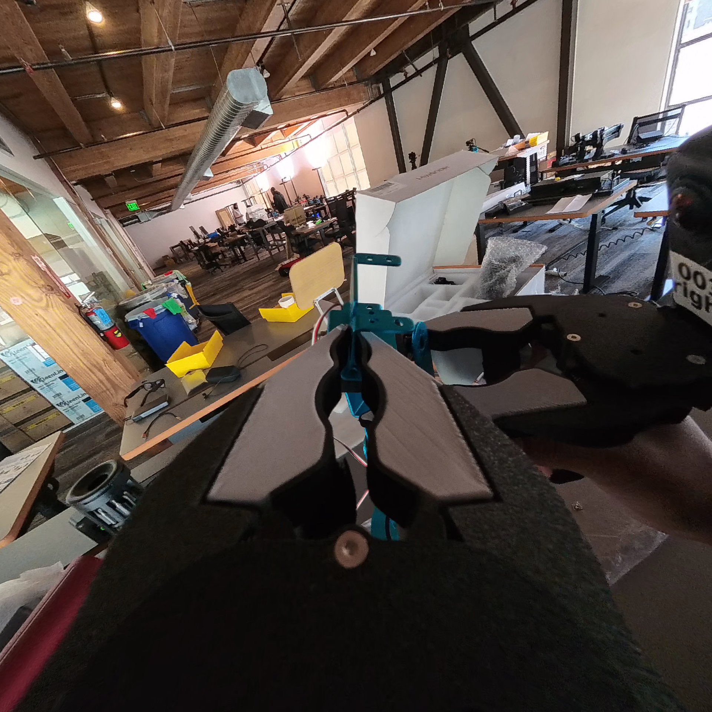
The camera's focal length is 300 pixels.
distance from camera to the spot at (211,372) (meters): 1.4
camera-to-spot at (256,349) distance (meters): 1.6
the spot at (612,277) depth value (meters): 2.6
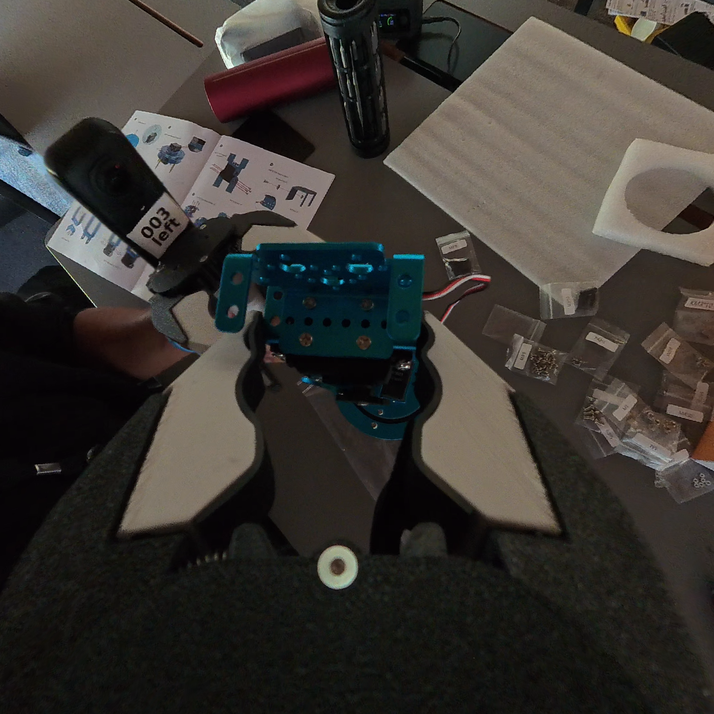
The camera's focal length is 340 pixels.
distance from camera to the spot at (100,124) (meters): 0.2
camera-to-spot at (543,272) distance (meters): 0.4
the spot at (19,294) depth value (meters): 0.8
